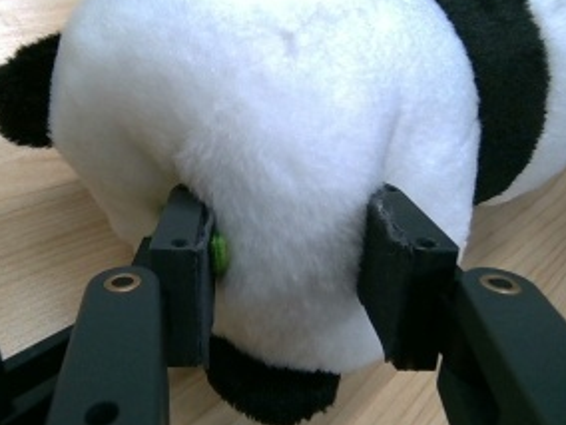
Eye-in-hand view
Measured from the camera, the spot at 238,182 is 9 cm away.
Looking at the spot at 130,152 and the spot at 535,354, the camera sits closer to the spot at 535,354.
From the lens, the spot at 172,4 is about 8 cm away.
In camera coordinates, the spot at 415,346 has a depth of 8 cm.
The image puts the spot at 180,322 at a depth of 8 cm.
